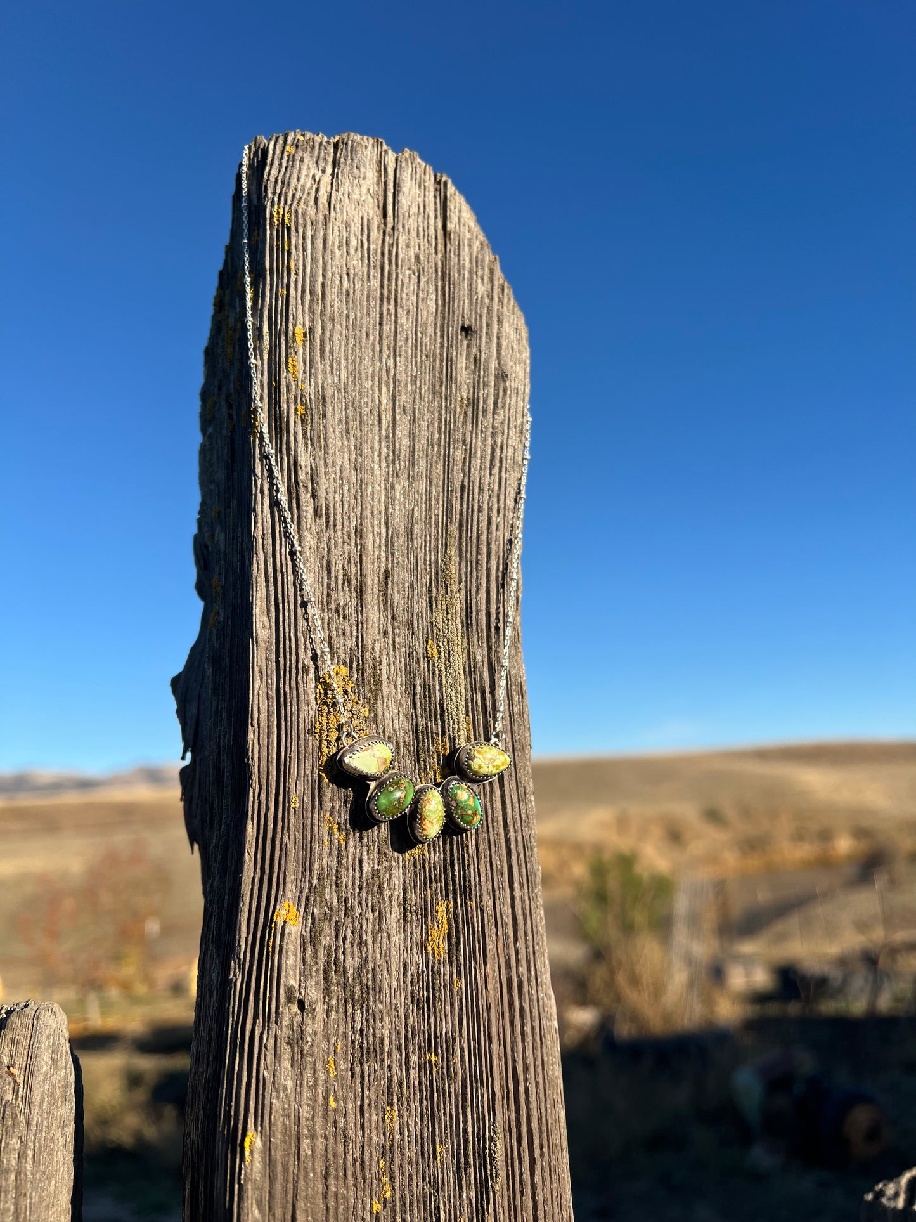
The camera sees the necklace at a depth of 34.4 cm.
The silver chain is at a depth of 34.7 cm.
The distance between the lens and the spot at (478, 791) is 36.9 cm.
From the lens, the spot at (269, 650) is about 34.4 cm away.
